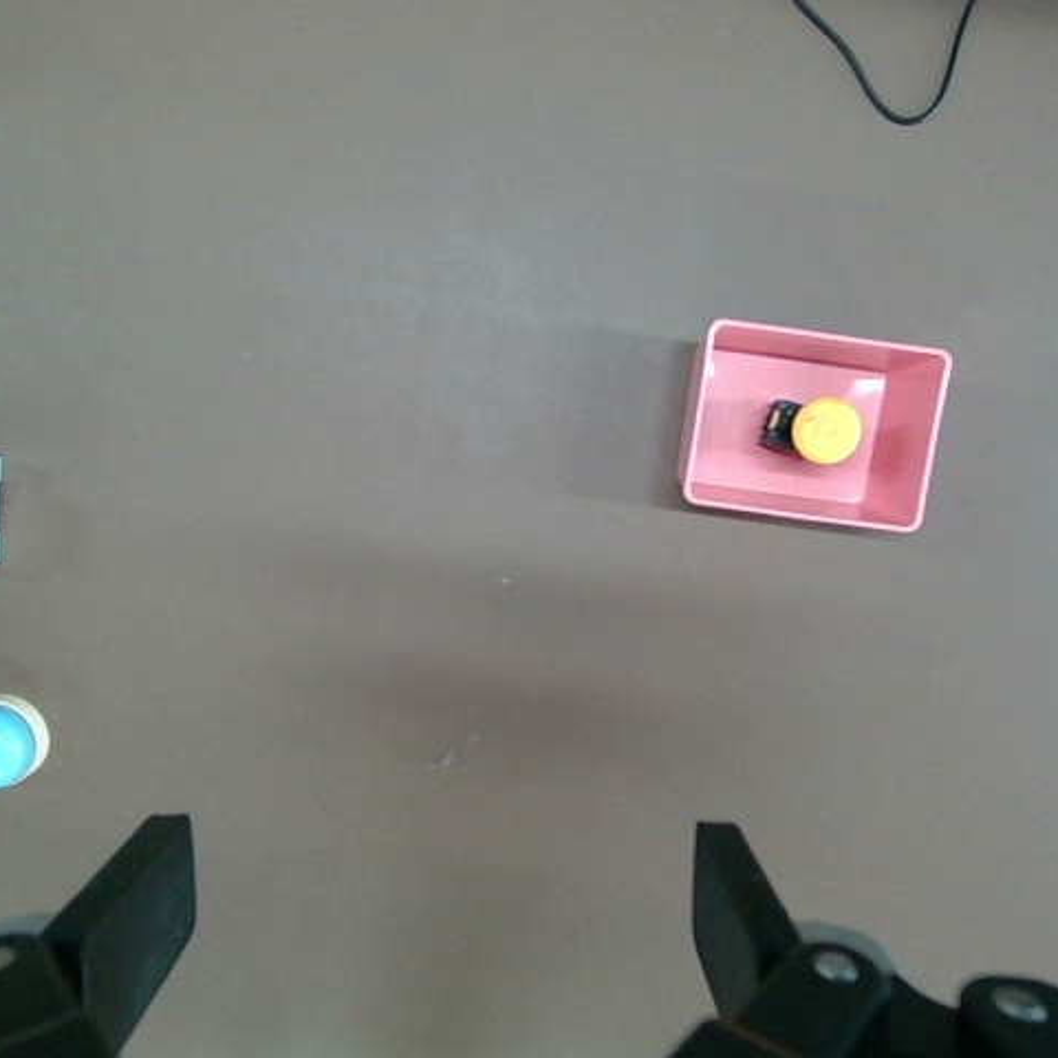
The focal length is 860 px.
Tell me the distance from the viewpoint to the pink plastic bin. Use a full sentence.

The distance from the camera to the pink plastic bin comes out to 56.6 cm.

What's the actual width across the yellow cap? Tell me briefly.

For the yellow cap, the width is 4.1 cm.

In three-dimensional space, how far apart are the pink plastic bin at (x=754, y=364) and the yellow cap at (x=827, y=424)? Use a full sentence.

As the crow flies, the pink plastic bin at (x=754, y=364) to the yellow cap at (x=827, y=424) is 9.2 cm.

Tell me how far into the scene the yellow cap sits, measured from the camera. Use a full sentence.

In camera coordinates, the yellow cap has a depth of 49.1 cm.

